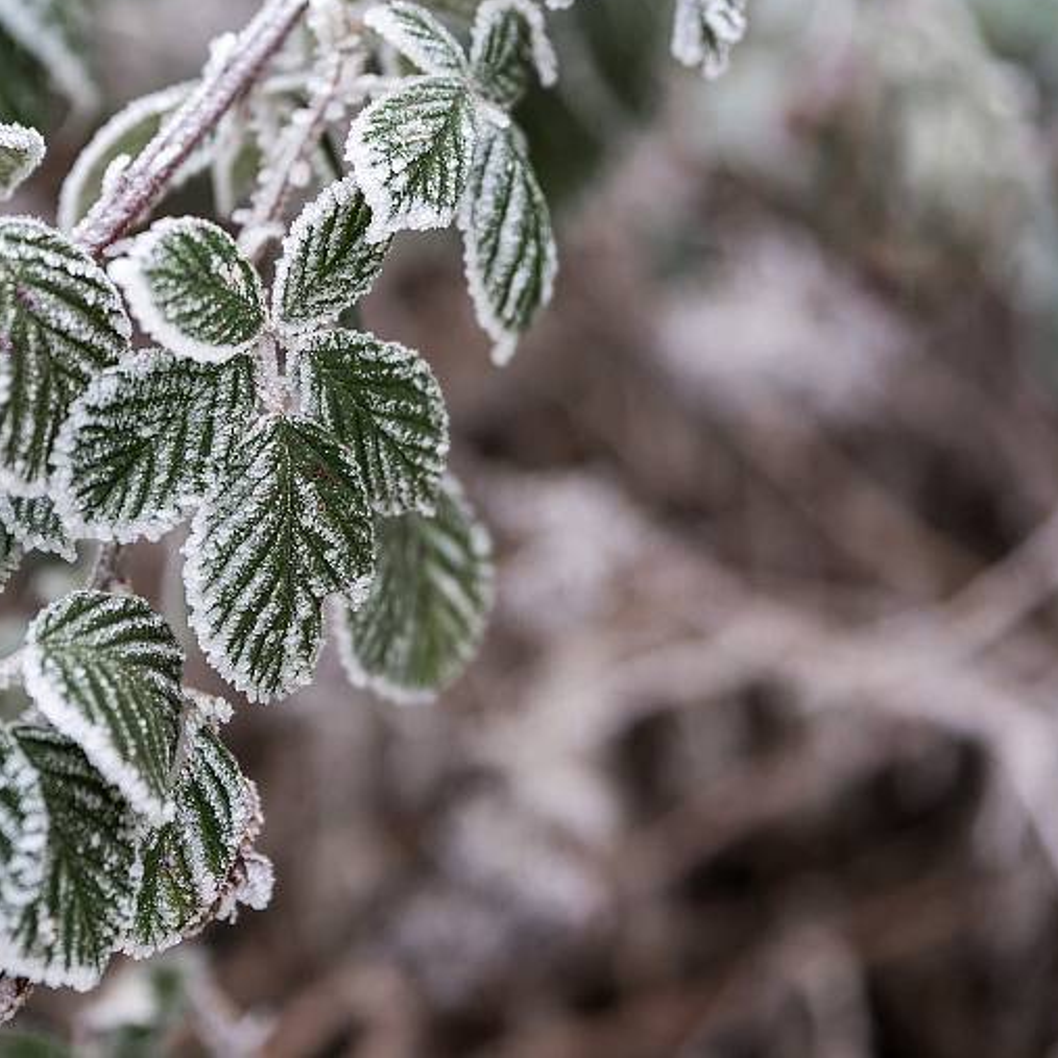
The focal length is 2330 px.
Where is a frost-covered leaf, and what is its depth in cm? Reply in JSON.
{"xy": [276, 556], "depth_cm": 35.0}
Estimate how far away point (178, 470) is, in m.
0.35
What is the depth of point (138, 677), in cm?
35.0
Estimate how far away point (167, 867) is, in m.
0.36
